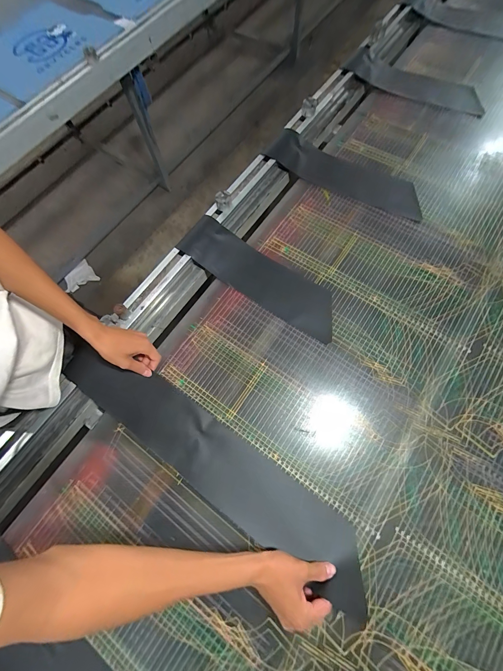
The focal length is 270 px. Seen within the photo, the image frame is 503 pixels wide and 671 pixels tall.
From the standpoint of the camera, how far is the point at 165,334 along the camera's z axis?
0.608m

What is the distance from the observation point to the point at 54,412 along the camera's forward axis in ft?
1.810

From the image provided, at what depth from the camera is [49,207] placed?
162.3 cm

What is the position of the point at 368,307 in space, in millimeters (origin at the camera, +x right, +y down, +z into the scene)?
(259, -63, 606)

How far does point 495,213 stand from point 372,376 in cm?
57.8

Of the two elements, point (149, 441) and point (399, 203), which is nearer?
point (149, 441)

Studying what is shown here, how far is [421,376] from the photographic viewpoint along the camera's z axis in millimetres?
546

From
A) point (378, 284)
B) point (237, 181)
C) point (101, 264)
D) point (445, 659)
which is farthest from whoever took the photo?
point (101, 264)

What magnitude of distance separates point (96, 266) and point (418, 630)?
1779mm

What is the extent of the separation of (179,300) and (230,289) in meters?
0.120

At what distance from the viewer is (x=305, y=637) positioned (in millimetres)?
422

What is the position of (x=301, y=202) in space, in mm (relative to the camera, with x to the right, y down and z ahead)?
(129, -340, 699)

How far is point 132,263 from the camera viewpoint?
1516 millimetres

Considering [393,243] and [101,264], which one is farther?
[101,264]

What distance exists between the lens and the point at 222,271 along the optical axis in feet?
2.075

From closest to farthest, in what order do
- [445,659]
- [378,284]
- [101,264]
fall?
[445,659], [378,284], [101,264]

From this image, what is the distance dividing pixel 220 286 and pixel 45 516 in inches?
21.77

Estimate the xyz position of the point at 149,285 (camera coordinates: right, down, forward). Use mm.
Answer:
(-236, -114, 630)

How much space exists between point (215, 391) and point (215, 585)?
29.2cm

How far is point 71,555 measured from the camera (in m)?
0.302

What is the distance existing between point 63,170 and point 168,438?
207.8cm

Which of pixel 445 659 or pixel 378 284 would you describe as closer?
pixel 445 659

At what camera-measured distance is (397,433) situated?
51.0cm
